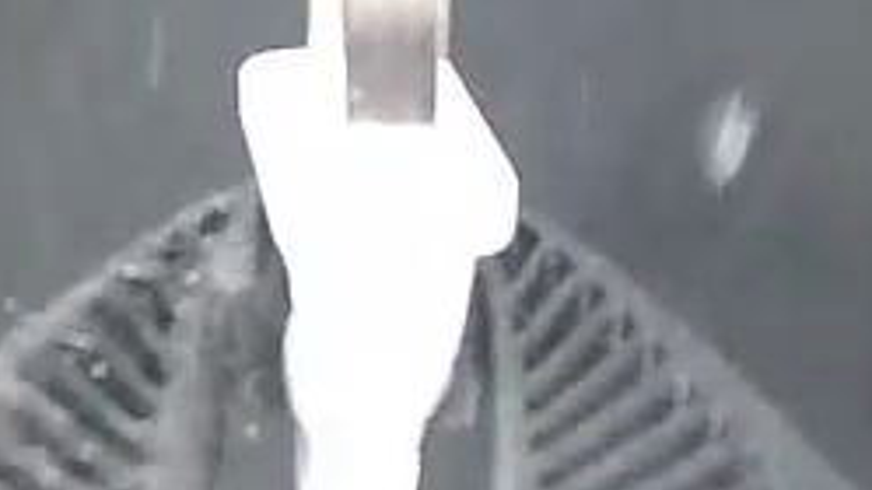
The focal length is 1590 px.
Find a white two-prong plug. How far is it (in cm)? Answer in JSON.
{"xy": [383, 176], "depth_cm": 11.4}
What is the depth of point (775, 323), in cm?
19.4
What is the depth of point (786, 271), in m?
0.19
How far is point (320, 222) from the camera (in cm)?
11.5
